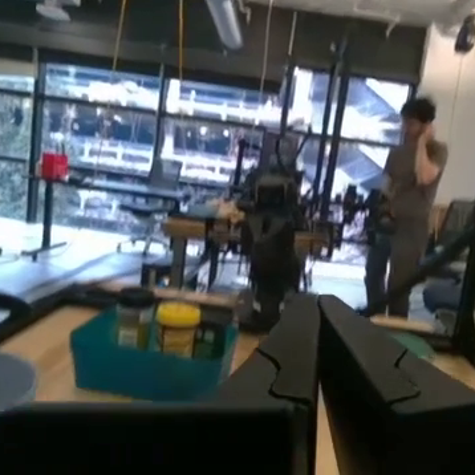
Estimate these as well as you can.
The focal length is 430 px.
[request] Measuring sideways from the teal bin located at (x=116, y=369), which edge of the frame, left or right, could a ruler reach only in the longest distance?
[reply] Right
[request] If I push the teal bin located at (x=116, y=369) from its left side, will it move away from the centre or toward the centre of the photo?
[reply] Toward the centre
